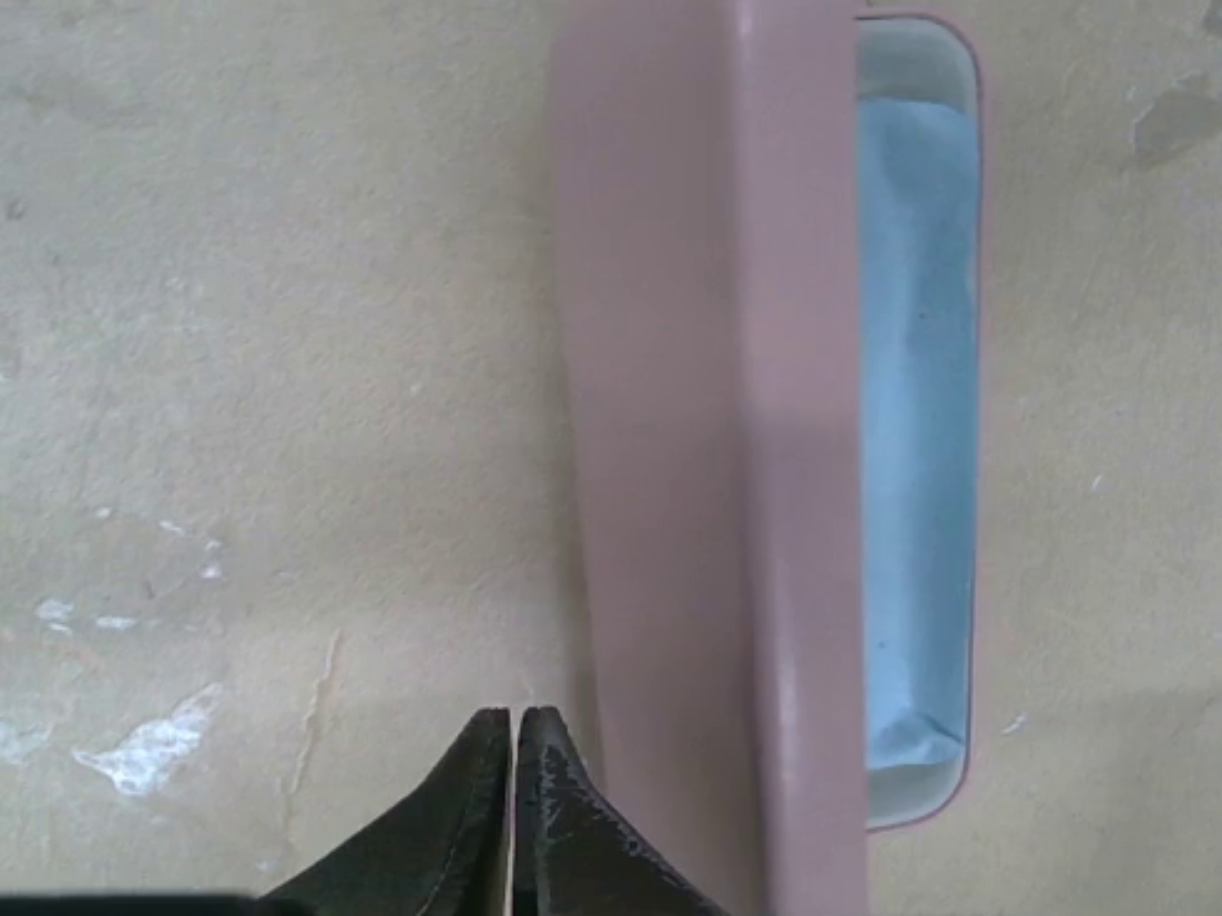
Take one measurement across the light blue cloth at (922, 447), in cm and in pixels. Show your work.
True size ≈ 13.5 cm
Endpoints: (917, 102), (927, 762)
Size in pixels = sqrt((927 - 917)^2 + (762 - 102)^2) = 660 px
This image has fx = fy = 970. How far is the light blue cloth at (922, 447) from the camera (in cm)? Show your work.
Depth = focal length * true size / size in pixels = 970 * 13.5 / 660 = 19.8 cm
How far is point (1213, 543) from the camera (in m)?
0.23
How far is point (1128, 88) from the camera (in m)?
0.19
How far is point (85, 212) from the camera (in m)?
0.17
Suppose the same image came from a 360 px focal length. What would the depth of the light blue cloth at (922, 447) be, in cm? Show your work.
Depth = focal length * true size / size in pixels = 360 * 13.5 / 660 = 7.4 cm
